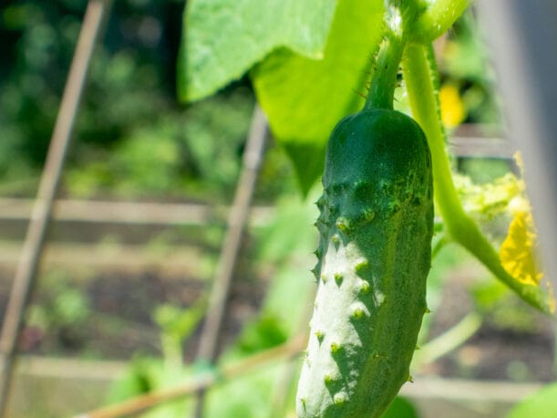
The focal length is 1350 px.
Input: How far is the bamboo stake at [221, 298] from where the picture was taken?
Output: Somewhere near 38.3 inches.
Input: Given pixel [293, 4] and pixel [367, 175], return the one closer to the camera.
Output: Pretty sure it's pixel [367, 175].
Input: Range to the cucumber stem at [446, 182]?
Output: 16.3 inches, roughly.
Input: Work out how far the green cucumber at [366, 274] is from the camera's viewpoint.
Output: I'd estimate 13.9 inches.
